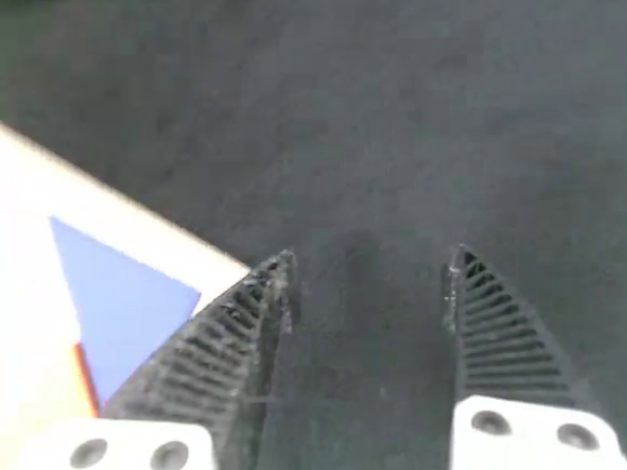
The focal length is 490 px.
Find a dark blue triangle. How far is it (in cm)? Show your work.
Location: (131, 307)
Edge pixels: (77, 313), (185, 285)
Apparent span = √((185 - 77)² + (313 - 285)²) = 112 px
Real span ≈ 3.0 cm
Depth = focal length · real span / apparent span = 490 · 3.0 / 112 = 13.1 cm
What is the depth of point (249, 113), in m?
0.152
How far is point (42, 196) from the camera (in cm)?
13.7
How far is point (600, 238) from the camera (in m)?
0.175
